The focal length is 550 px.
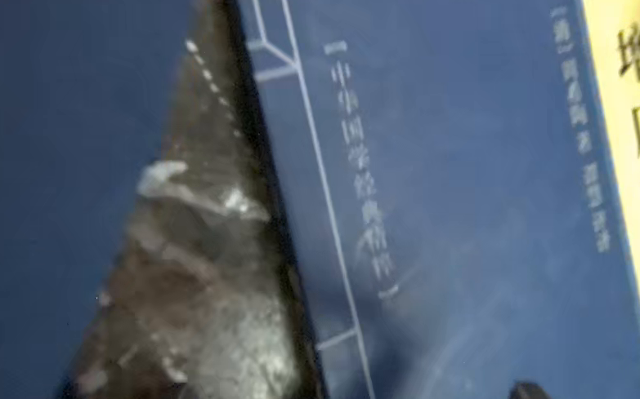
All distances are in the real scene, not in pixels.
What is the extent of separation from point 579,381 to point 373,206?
0.067 metres

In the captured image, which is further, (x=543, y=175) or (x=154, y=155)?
(x=543, y=175)

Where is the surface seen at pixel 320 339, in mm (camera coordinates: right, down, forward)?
(0, 24, 111)

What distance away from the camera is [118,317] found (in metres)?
0.103

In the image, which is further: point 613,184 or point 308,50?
point 613,184

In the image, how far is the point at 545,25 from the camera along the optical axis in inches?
4.84

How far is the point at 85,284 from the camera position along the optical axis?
93 mm

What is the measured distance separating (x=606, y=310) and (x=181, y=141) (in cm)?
10.7

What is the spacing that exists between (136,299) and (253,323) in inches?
0.90

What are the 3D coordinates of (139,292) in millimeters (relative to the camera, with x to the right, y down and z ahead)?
(-32, 15, 104)

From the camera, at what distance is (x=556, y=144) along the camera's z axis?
0.416ft

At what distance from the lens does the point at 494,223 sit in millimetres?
122

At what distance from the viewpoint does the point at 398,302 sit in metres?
0.115

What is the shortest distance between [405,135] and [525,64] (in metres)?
0.036

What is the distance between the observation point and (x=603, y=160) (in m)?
0.133

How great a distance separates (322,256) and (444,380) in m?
0.038

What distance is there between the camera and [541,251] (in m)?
0.127

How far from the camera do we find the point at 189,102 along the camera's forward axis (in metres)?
0.105

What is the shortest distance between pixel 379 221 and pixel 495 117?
0.116ft

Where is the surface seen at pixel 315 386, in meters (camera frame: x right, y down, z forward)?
(0.000, 0.034, 0.119)

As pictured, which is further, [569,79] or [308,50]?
[569,79]
